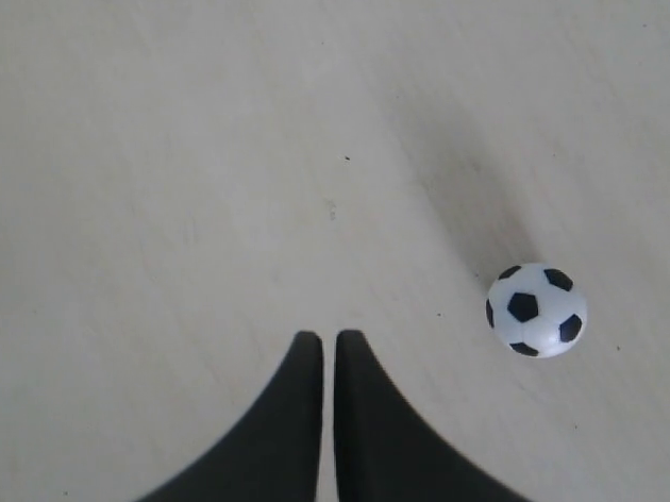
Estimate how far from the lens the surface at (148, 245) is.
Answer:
249 mm
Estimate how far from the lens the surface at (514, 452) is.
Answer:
220 mm
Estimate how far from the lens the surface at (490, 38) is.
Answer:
219 mm
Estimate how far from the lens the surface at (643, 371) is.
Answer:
211 mm
